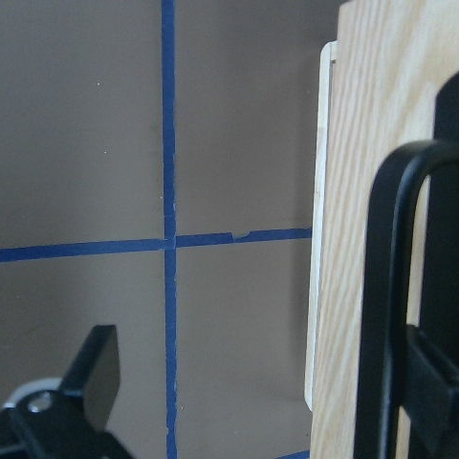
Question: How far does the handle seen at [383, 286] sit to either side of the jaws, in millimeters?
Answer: right by 37

